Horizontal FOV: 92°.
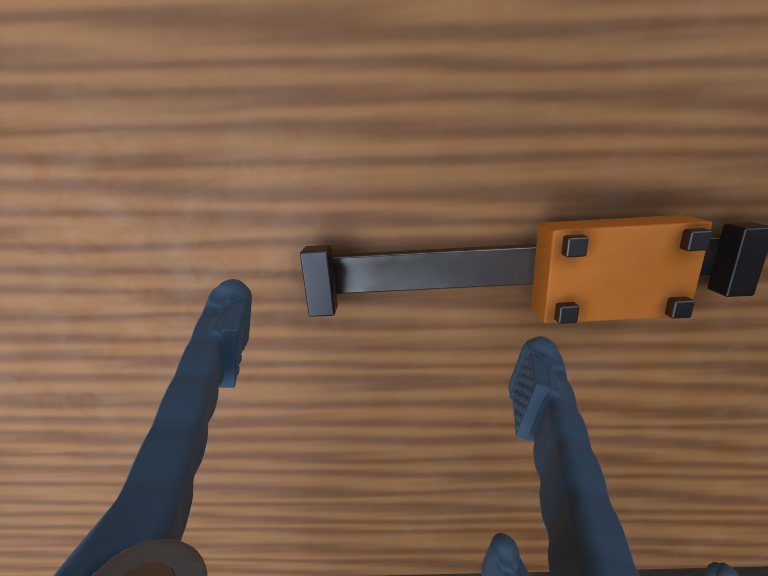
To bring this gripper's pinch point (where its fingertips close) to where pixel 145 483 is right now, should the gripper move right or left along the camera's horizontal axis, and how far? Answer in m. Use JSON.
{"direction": "left", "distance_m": 0.049}

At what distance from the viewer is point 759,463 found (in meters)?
0.421

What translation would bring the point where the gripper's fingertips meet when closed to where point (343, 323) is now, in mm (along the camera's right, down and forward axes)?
(-41, 12, 192)

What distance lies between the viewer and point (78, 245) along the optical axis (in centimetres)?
34.3

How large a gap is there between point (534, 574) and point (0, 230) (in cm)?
216.5

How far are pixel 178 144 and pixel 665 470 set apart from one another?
1.996 ft

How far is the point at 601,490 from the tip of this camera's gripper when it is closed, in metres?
0.101

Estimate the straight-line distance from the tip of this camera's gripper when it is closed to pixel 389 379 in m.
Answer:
0.226

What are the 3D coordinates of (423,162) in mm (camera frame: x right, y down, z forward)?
(33, -106, 314)

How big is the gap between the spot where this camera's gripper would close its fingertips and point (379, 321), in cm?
19.1

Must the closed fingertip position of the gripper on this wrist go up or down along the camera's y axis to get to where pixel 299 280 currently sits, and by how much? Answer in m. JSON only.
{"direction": "up", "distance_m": 0.031}

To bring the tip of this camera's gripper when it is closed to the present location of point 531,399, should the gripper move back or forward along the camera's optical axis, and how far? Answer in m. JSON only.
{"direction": "back", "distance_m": 0.035}

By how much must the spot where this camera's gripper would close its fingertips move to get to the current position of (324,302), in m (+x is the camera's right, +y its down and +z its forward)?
(-0.053, -0.011, 0.148)

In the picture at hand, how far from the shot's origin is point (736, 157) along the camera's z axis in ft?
1.013

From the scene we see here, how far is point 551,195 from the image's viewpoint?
32.2 cm

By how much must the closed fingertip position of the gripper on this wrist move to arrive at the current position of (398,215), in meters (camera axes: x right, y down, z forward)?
(0.012, -0.088, 0.154)

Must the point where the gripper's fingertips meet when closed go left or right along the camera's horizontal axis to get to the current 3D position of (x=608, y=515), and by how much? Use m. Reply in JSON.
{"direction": "right", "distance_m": 0.053}

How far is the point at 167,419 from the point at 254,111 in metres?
0.279

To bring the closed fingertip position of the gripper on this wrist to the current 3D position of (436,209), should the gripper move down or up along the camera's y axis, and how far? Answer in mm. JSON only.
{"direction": "up", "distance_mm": 93}

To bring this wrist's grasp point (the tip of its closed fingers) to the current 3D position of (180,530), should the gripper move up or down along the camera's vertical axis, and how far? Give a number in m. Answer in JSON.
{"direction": "down", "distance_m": 0.030}
